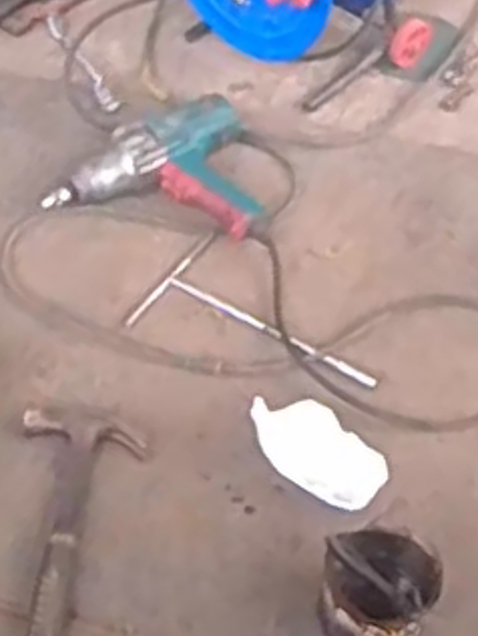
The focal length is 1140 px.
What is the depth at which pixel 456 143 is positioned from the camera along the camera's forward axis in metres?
1.526

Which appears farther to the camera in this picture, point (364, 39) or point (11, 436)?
point (364, 39)

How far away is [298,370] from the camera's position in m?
1.248

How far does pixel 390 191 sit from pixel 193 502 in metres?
0.510

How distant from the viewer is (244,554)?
1108 mm

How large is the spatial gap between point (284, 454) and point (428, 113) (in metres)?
0.620

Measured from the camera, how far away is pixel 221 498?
3.747 ft

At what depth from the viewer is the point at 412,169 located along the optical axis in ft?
4.795

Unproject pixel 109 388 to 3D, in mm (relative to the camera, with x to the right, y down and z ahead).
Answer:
(-141, 77, 1238)

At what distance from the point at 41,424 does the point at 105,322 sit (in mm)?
173

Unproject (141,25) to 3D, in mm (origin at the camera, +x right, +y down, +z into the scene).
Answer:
(-137, -410, 1612)

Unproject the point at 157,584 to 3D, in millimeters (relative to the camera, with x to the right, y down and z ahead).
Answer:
(-78, 256, 1082)

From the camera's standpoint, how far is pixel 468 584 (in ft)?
3.608

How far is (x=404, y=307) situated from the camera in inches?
51.71

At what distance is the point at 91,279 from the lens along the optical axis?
1324 mm

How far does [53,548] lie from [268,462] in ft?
0.752

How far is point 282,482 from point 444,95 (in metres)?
0.660

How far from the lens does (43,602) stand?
104.3cm

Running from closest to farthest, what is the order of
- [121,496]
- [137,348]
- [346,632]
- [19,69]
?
1. [346,632]
2. [121,496]
3. [137,348]
4. [19,69]

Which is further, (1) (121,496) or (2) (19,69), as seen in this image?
(2) (19,69)

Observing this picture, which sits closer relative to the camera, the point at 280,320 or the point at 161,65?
the point at 280,320

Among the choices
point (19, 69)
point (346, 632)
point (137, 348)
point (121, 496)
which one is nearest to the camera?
point (346, 632)

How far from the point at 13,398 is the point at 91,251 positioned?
22.0cm
